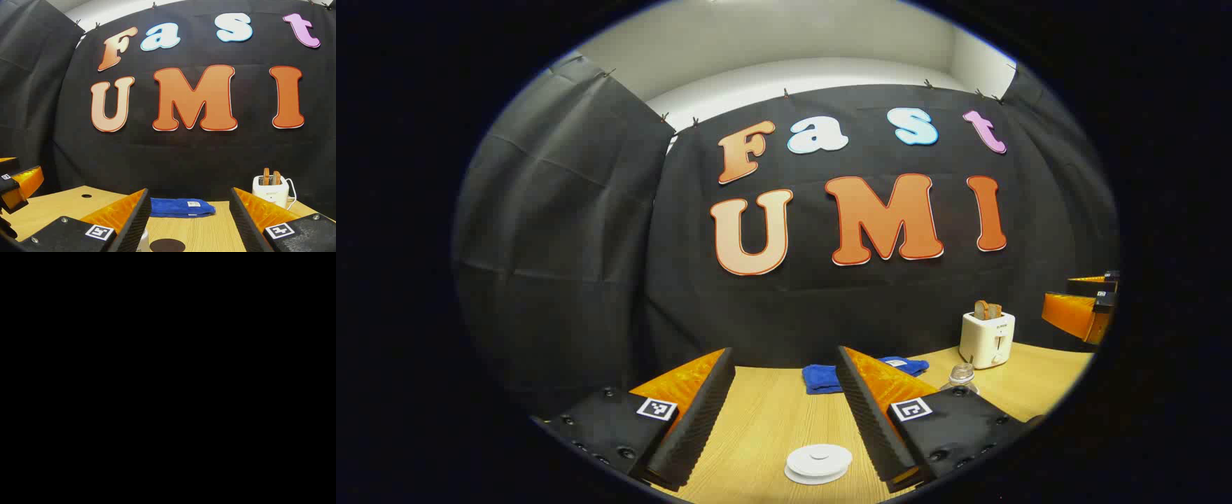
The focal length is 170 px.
Prompt: Pick the nearer of the blue cloth at <181, 207> and the white toaster at <270, 192>.
Response: white toaster

Prompt: between the surface at <112, 124> and the surface at <264, 118> which is further from camera
Response: surface at <112, 124>

Prompt: I'd like the distance from the camera to the surface at <180, 234>. (in cm) No need to be exact. Digits only.
Response: 41

Prompt: What distance separates the surface at <309, 33> from the camera (cm)? No need to be exact. Digits only.
Response: 47

Prompt: If you stretched a string from the surface at <133, 144> straight to the white toaster at <270, 192>, how long would it be (cm)? No need to be exact. Digits only.
Response: 60

Prompt: What's the camera's distance to the surface at <133, 144> (cm)? No need to be exact. Digits only.
Response: 75

